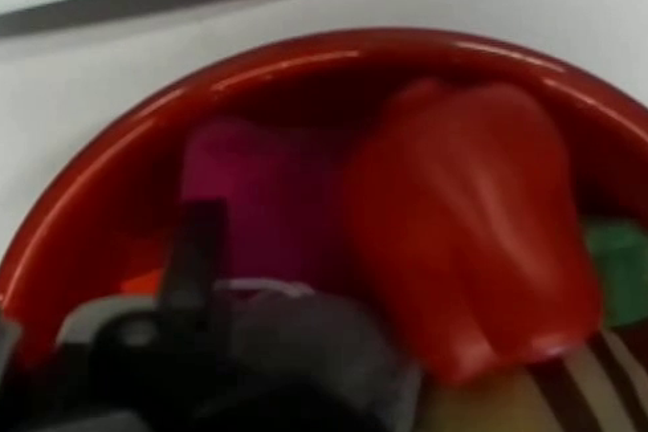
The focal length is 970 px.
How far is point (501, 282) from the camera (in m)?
0.157
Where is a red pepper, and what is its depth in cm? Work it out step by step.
Location: (460, 199)
Endpoints: (427, 81), (504, 366)
Size in the image = √((504 - 427)² + (366 - 81)²) = 295 px
Real size ≈ 4.9 cm
Distance = focal length × real size / size in the image = 970 × 4.9 / 295 = 16.1 cm
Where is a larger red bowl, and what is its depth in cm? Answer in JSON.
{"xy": [318, 80], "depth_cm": 18.3}
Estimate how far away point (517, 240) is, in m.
0.157
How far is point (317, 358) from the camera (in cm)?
16.5
